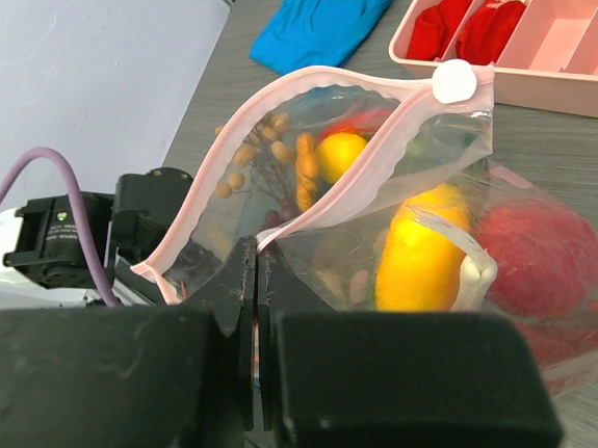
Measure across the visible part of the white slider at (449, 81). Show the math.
Real size ~ 1.6 cm
Endpoints: (432, 81), (477, 81)
Size in pixels = 477 - 432 = 45 px
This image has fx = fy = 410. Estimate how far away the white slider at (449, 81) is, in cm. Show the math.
Distance from the camera = focal length * real size / size in pixels = 410 * 1.6 / 45 = 14.6 cm
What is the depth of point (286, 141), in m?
0.212
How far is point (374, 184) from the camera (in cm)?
15.2
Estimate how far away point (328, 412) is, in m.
0.030
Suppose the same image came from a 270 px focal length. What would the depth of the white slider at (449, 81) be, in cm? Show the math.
Distance from the camera = focal length * real size / size in pixels = 270 * 1.6 / 45 = 9.6 cm
